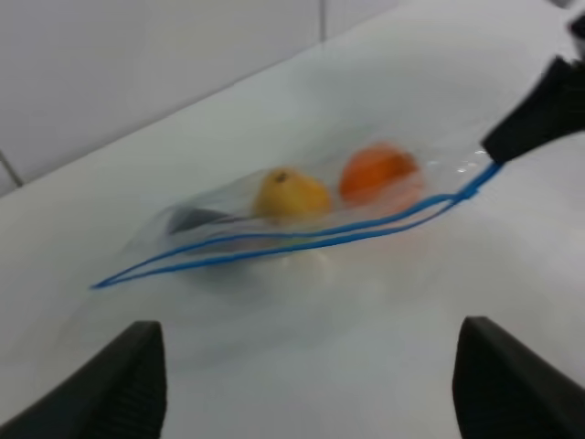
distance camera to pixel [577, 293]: 46.8 centimeters
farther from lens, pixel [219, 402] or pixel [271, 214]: Pixel [271, 214]
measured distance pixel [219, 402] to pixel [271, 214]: 17.8 centimeters
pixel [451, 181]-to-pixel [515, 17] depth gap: 18.3 centimeters
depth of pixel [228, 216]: 52.5 centimeters
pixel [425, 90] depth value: 66.8 centimeters
